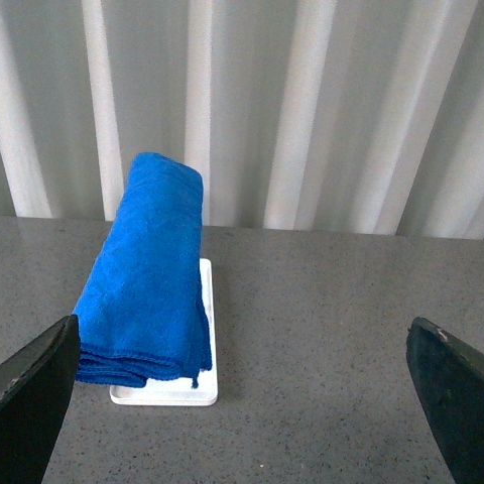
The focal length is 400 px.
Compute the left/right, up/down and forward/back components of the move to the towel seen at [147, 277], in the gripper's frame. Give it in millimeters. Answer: left: 55; down: 121; forward: 203
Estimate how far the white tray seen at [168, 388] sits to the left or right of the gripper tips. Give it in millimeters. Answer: left: 44
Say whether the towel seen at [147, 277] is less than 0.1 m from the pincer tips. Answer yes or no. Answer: No.
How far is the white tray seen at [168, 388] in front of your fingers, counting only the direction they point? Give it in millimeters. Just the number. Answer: 206
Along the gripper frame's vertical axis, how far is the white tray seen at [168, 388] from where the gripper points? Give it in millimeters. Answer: down: 260
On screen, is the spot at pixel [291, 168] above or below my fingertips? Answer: Above.
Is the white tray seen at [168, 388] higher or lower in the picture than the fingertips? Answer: Lower.
